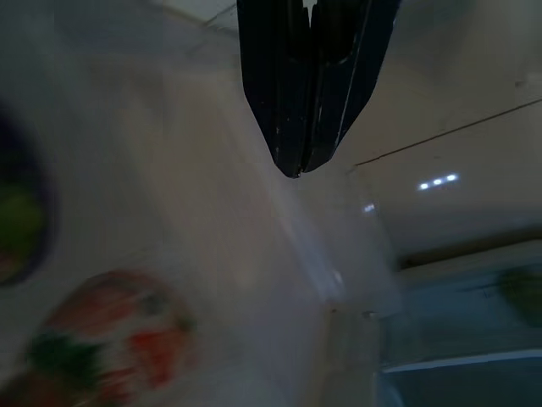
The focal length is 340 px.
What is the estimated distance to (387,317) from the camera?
0.846m

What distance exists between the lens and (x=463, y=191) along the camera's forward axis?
89.9 cm

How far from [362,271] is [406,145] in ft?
1.188

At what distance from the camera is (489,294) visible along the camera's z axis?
81.7cm

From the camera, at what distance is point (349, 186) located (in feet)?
2.881

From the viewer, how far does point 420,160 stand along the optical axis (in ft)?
2.981

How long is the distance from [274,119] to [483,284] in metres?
0.946

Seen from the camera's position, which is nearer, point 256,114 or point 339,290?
point 256,114

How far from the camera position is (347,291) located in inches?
33.79

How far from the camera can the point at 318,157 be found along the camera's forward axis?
8.9cm

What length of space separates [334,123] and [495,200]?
99.3 cm

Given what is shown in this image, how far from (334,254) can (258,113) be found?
790 mm

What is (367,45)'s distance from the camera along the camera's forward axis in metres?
0.066

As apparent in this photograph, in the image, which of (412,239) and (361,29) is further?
(412,239)

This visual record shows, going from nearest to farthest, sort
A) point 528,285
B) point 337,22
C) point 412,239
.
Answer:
point 337,22 < point 528,285 < point 412,239

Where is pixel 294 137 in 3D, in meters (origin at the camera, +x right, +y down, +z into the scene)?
(0.006, -0.018, 0.083)

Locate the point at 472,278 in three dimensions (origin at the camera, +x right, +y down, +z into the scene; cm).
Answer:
(51.7, 17.7, 85.3)

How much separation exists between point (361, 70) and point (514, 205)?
1018mm

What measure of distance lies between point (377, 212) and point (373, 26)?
0.988 metres

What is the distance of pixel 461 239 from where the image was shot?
94.7 cm

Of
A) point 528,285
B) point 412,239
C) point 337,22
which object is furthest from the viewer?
point 412,239

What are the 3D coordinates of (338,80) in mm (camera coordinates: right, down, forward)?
(14, -27, 70)

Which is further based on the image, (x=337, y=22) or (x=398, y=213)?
(x=398, y=213)
